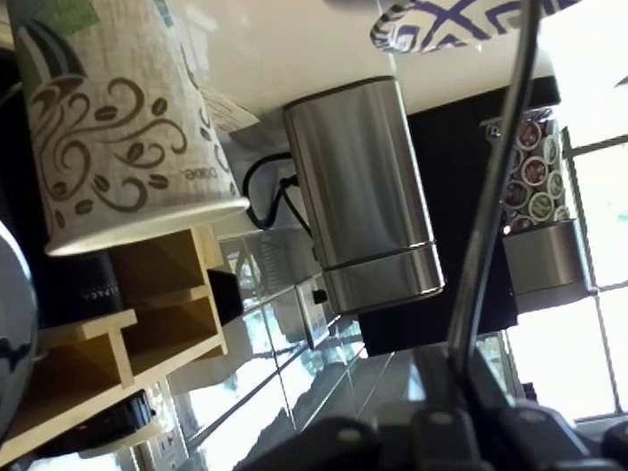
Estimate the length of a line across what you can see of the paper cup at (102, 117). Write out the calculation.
True span ≈ 6.8 cm
Opposite edges: (30, 128), (203, 102)
Span in pixels = sqrt((203 - 30)^2 + (128 - 102)^2) = 175 px
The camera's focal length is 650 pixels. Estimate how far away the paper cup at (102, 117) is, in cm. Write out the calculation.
Distance from the camera = focal length * true span / span in pixels = 650 * 6.8 / 175 = 25.3 cm
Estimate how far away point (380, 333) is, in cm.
90.9
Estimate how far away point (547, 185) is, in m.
1.065
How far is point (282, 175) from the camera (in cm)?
97.7
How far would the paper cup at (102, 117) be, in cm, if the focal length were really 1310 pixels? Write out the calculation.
Distance from the camera = focal length * true span / span in pixels = 1310 * 6.8 / 175 = 50.9 cm
